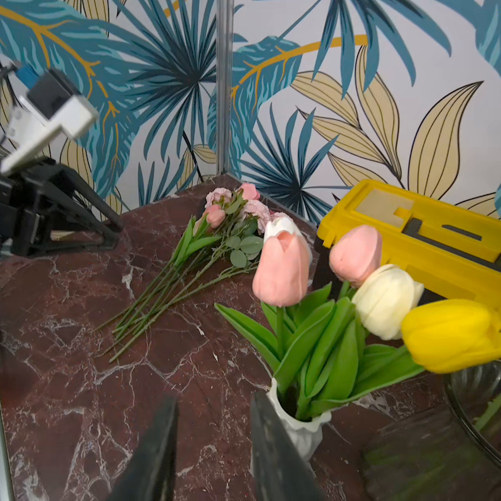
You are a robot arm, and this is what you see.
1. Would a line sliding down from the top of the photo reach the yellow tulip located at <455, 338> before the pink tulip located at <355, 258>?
no
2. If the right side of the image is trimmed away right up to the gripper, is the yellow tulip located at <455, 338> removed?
yes
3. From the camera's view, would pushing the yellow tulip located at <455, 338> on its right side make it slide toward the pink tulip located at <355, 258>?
yes
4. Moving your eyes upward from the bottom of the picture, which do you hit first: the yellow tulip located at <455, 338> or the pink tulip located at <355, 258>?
the yellow tulip
